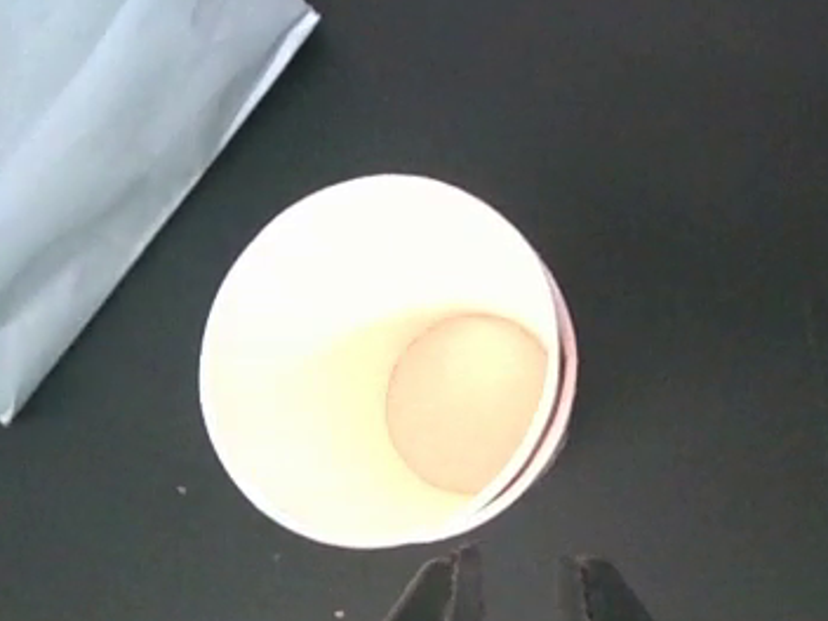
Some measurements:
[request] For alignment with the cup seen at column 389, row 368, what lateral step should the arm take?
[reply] 4.3 centimeters to the left.
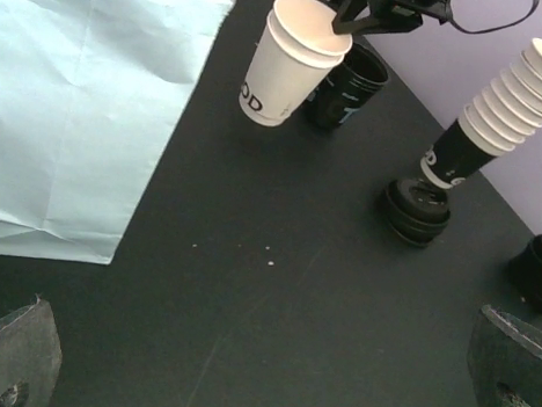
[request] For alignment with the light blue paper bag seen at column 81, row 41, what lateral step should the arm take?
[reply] 8.5 centimeters to the left.
